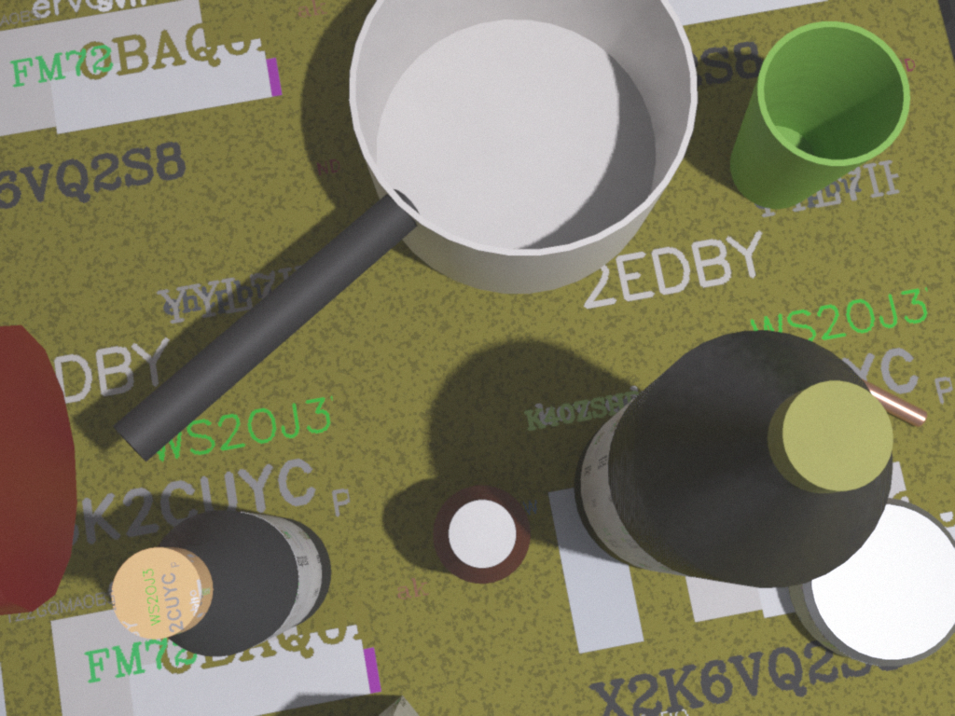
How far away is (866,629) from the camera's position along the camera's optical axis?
56.7 centimetres

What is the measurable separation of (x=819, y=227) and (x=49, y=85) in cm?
44.8

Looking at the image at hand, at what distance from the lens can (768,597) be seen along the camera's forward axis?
1.980 feet

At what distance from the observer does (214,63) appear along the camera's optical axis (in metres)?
0.651

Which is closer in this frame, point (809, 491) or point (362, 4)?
point (809, 491)

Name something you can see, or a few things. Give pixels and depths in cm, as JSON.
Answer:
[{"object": "bottle", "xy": [740, 465], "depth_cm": 33.7}, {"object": "cup", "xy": [818, 113], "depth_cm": 61.5}]

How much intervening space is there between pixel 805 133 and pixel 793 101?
0.030 m

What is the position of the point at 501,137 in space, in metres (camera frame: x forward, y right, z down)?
(0.640, 0.014, -0.125)

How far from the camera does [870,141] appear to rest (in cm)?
56.4

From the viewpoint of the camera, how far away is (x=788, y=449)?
12.00 inches

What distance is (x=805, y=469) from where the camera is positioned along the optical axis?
0.997 ft

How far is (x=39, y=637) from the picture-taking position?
23.55 inches

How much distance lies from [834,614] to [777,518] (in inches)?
10.14

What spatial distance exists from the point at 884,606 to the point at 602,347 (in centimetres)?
19.7

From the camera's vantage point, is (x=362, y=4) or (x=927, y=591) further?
(x=362, y=4)

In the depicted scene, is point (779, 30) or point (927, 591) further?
point (779, 30)

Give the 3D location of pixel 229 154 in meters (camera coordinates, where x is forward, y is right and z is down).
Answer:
(0.642, -0.141, -0.116)

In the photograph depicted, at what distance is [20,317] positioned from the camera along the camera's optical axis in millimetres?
626
